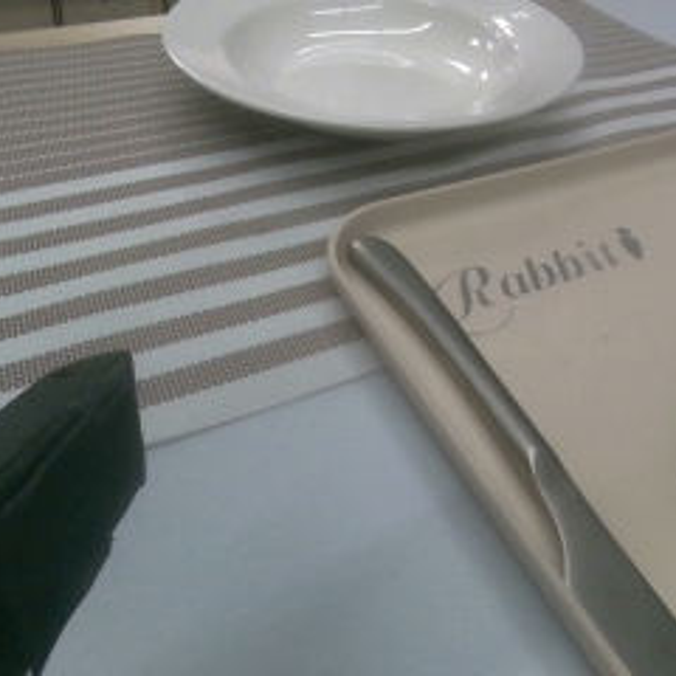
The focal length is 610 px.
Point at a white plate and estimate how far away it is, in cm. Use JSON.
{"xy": [356, 66], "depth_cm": 34.7}
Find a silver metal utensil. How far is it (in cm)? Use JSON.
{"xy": [654, 646], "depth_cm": 14.0}
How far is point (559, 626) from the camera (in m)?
0.15
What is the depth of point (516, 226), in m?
0.25
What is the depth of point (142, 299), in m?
0.22
